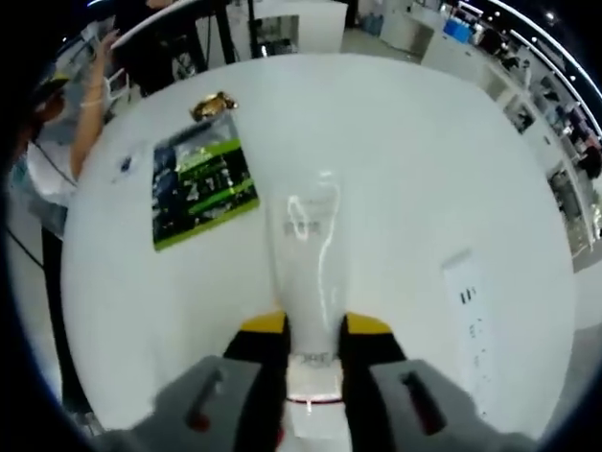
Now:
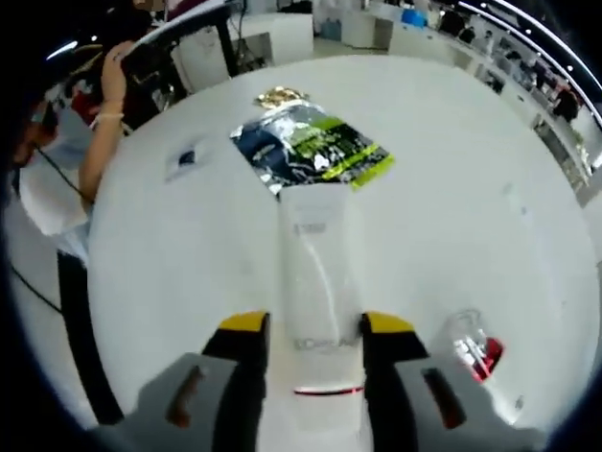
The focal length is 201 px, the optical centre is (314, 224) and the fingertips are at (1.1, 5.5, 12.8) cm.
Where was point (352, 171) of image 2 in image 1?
[213, 209]
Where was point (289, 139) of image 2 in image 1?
[182, 163]
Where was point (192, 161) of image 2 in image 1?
[127, 169]
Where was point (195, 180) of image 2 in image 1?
[123, 188]
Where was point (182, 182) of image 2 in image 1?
[118, 187]
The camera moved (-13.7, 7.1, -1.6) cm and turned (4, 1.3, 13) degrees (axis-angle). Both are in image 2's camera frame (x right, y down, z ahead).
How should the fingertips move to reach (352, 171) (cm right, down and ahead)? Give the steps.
Same point in image 1: (213, 209)
Lens distortion: too large to triangulate
Depth by eye ≈ 18.3 cm
Right of the camera ≈ 3.6 cm
Down from the camera ≈ -5.1 cm
Offset = (right, down, depth) - fingertips = (3.6, -5.1, 18.3) - (1.1, 5.5, 12.8) = (2.5, -10.6, 5.5) cm
Between the fingers? no
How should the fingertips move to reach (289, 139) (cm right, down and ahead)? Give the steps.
Same point in image 1: (182, 163)
Lens distortion: too large to triangulate
Depth by eye ≈ 20.3 cm
Right of the camera ≈ -2.7 cm
Down from the camera ≈ -9.2 cm
Offset = (right, down, depth) - fingertips = (-2.7, -9.2, 20.3) - (1.1, 5.5, 12.8) = (-3.8, -14.7, 7.5) cm
Between the fingers? no
